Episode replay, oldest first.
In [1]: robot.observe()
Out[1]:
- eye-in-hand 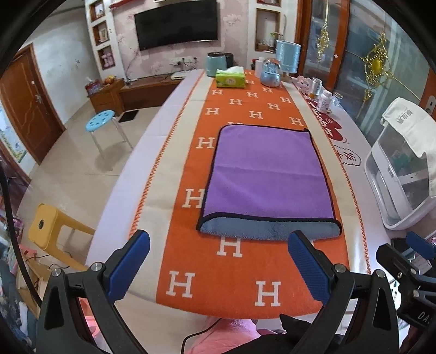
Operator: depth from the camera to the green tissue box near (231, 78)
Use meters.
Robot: I'd estimate 0.636 metres.
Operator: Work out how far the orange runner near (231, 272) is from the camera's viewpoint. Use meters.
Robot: I'd estimate 0.257 metres.
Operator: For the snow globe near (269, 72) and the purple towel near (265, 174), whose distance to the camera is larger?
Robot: The snow globe lies farther out.
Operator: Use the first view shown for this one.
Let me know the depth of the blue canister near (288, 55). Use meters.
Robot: Roughly 0.630 metres from the viewpoint.
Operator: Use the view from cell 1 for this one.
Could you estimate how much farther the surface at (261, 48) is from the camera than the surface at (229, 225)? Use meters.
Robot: Roughly 1.238 metres.
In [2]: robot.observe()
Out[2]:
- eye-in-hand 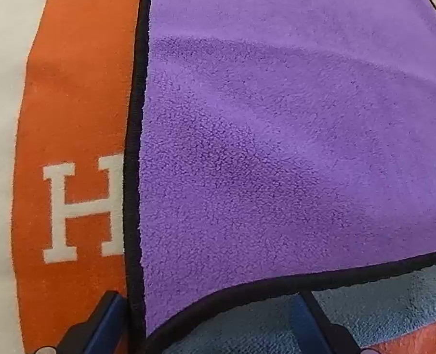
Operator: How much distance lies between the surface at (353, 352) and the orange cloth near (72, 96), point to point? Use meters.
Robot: ~0.159 metres
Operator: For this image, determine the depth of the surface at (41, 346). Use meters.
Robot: Around 0.101 metres.
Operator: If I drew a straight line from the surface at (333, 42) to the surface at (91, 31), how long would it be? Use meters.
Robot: That's roughly 0.145 metres.
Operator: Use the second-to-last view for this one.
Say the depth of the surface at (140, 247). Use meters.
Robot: Roughly 0.094 metres from the viewpoint.
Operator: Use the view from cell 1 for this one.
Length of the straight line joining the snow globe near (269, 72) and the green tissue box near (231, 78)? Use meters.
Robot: About 0.204 metres.
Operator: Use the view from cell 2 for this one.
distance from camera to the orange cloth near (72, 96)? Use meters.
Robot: It's about 0.135 metres away.
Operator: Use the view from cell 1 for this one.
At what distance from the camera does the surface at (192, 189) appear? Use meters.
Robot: 0.357 metres.
